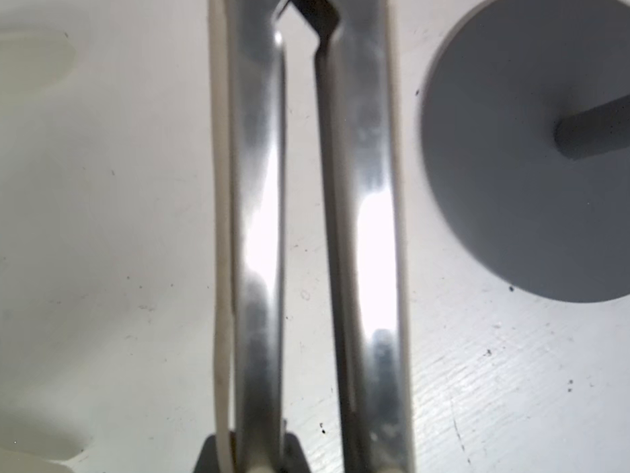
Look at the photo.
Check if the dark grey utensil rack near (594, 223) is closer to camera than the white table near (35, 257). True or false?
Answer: false
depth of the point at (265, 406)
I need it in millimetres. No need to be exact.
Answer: Depth: 73 millimetres.
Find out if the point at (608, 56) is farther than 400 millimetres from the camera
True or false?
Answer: false
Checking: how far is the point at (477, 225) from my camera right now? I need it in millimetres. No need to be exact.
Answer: About 218 millimetres.
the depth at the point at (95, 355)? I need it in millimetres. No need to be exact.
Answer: Approximately 184 millimetres.
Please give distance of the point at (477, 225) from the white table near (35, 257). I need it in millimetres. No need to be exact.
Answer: Close to 195 millimetres.
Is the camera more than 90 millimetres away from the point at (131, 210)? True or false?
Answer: true
